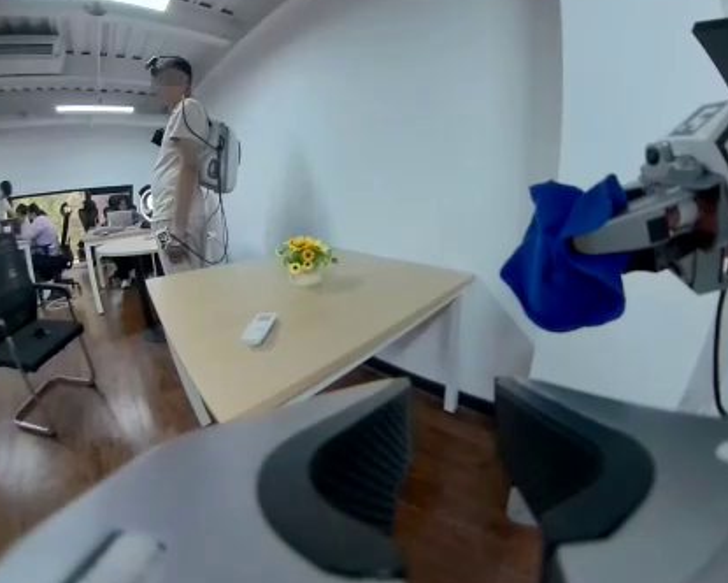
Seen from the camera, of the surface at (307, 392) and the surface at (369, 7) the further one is the surface at (369, 7).
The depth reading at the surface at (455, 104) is 88.9cm.
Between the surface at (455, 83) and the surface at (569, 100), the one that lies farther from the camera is the surface at (455, 83).
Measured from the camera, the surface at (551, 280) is 16.0cm away.
